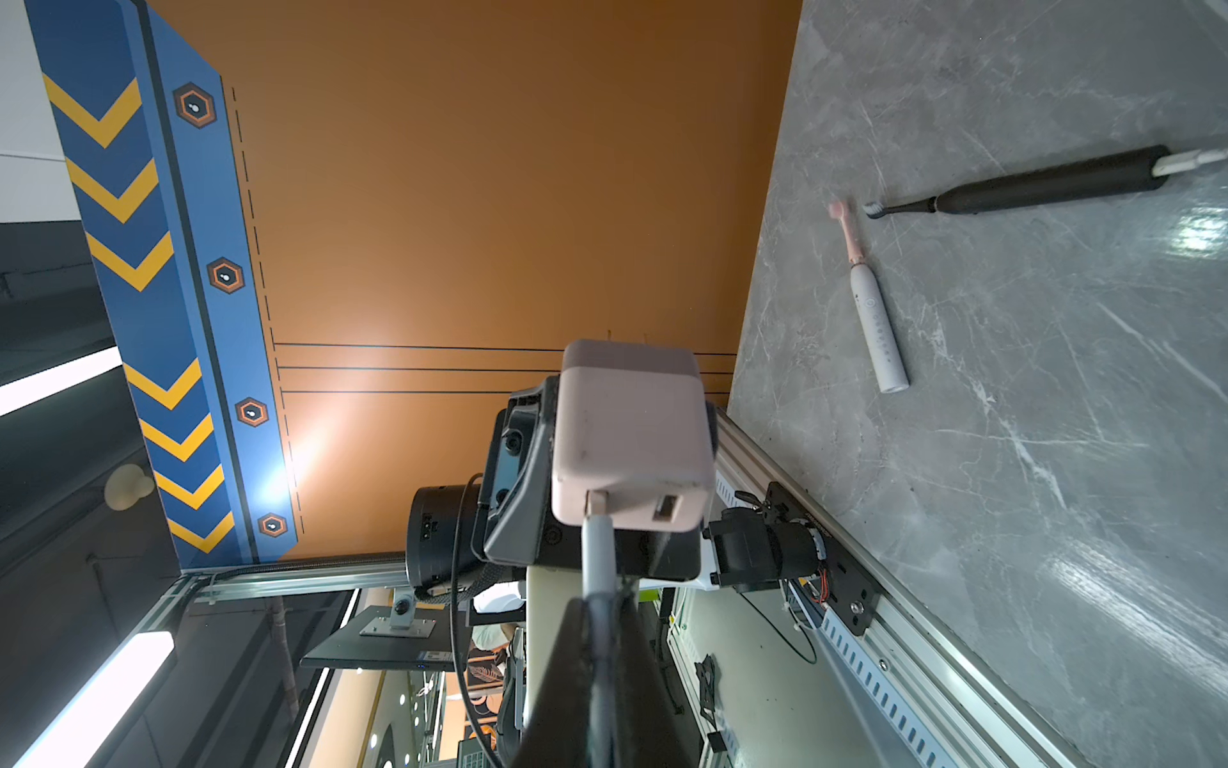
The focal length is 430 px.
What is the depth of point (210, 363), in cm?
63.6
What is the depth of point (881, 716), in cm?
45.9
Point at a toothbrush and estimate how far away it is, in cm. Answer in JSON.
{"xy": [876, 326], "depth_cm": 44.8}
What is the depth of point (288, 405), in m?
0.678
